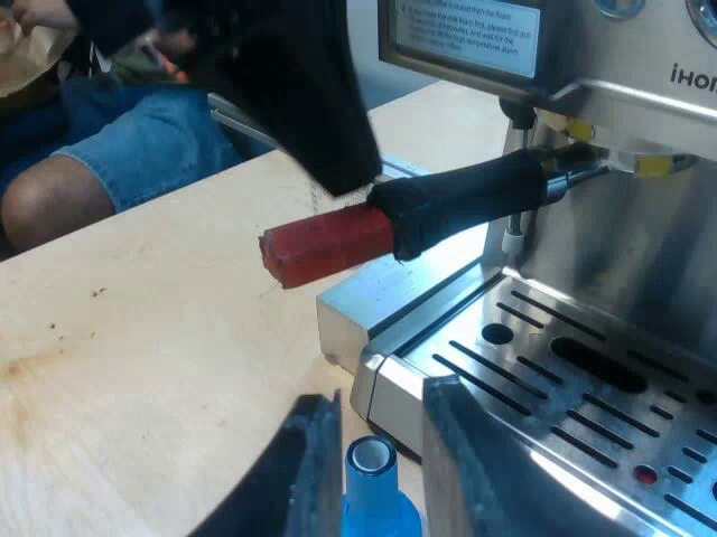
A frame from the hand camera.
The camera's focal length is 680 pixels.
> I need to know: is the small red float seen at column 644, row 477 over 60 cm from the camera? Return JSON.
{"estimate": false}
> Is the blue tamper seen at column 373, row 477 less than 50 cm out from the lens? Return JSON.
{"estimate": true}
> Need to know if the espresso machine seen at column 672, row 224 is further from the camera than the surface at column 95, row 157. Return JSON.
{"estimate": false}
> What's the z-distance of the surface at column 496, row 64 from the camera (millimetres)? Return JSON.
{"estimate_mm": 266}
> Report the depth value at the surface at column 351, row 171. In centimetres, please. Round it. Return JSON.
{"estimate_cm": 26}
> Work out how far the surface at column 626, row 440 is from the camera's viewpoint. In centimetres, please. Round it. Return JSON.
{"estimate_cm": 35}
